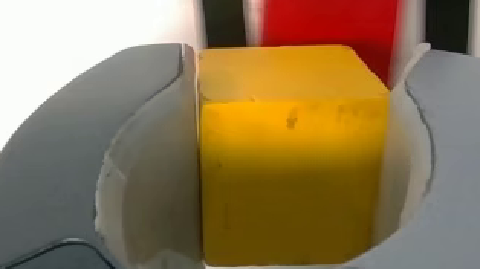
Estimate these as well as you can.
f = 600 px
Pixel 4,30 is 0.0 centimetres above the table.
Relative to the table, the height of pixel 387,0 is 4.6 centimetres.
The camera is 21.4 centimetres above the table.
